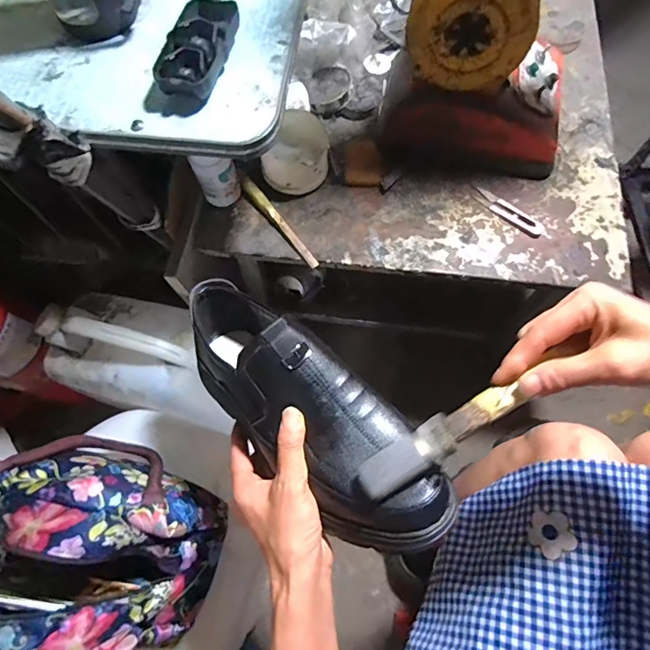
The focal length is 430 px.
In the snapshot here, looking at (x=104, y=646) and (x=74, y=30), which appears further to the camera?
(x=74, y=30)

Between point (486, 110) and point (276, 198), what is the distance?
281 mm

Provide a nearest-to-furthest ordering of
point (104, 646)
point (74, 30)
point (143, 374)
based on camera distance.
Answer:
point (104, 646)
point (74, 30)
point (143, 374)

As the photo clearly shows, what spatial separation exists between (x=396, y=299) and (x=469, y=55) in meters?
0.497

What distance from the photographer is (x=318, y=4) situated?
1.916 ft

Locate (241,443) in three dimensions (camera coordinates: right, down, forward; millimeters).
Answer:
(-72, 103, 376)

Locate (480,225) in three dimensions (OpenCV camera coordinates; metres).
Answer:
(0.204, -0.130, 0.567)

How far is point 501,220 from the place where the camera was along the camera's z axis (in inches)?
22.28

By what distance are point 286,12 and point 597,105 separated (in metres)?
0.481

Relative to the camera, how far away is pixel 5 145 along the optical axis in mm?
308

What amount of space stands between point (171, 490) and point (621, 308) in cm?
42.8

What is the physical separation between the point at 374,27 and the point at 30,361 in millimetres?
735

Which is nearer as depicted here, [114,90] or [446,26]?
[114,90]

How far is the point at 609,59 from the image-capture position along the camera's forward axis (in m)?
1.278

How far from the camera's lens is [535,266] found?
1.777 ft

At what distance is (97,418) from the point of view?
89.6 cm

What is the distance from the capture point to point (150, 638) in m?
0.391

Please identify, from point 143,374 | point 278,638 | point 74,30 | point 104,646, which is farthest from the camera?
point 143,374

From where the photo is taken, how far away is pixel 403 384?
2.960 feet

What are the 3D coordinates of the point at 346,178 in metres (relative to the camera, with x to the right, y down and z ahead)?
(0.029, -0.197, 0.584)

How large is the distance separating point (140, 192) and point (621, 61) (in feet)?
4.729

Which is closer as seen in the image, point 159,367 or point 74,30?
point 74,30

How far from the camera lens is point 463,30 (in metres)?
0.453
